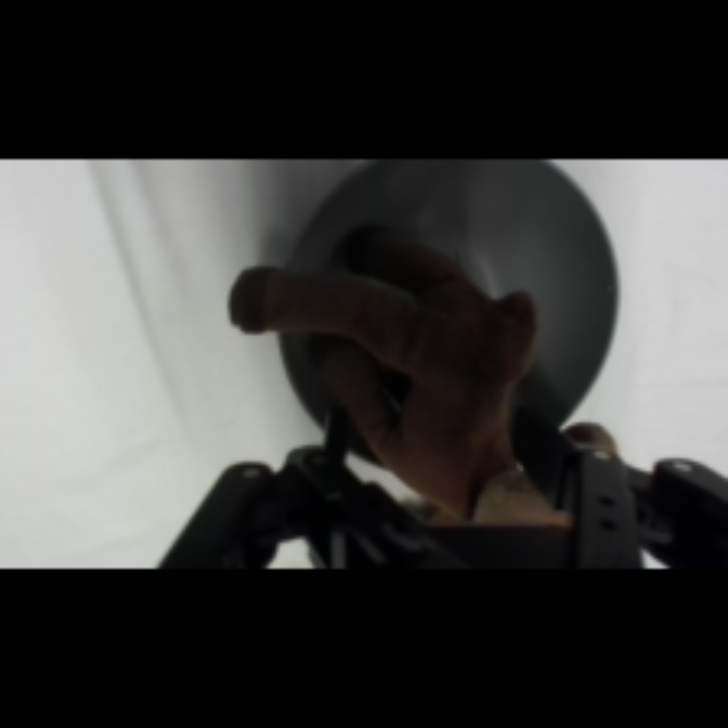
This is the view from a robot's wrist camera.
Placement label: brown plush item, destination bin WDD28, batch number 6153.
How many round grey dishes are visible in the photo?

There is one round grey dish visible.

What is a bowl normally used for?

Holding or serving food.

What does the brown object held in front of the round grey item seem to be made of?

It seems to be made of soft plush fabric.

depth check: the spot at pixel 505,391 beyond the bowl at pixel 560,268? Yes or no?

No

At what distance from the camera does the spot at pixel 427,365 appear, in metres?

0.167 m.

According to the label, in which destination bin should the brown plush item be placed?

Bin WDD28.

